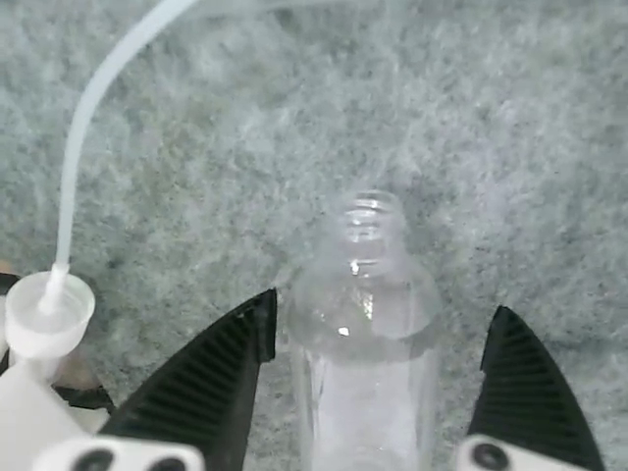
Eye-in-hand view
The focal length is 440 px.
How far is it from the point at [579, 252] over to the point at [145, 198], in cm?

roughly 13.1cm

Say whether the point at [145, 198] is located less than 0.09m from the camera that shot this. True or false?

False.

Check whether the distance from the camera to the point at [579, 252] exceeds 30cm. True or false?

False.

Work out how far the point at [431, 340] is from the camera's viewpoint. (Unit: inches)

Somewhere near 5.8in.

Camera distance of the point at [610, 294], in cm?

It's roughly 14.0cm from the lens.

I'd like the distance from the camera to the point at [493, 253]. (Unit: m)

The point at [493, 253] sits about 0.135m away.

